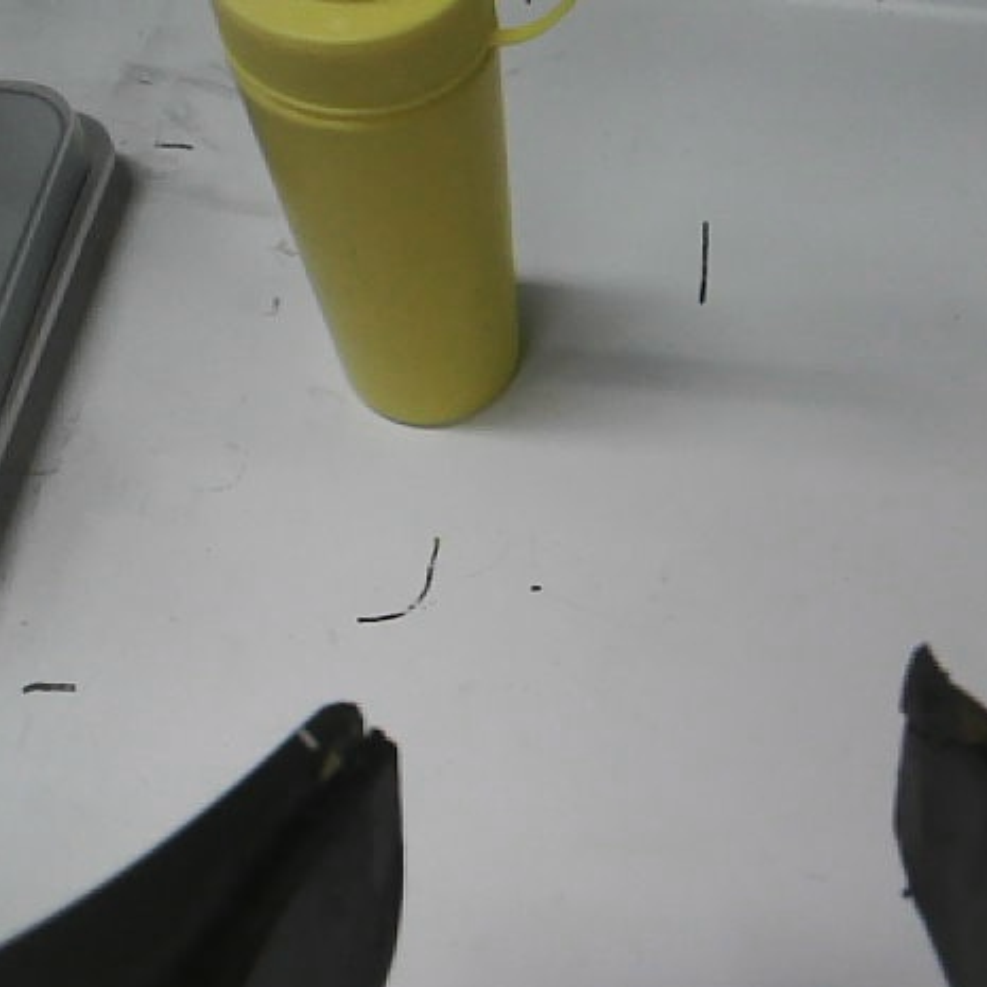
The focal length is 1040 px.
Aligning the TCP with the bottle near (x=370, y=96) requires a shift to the left.
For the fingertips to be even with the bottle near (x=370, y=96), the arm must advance 145 mm.
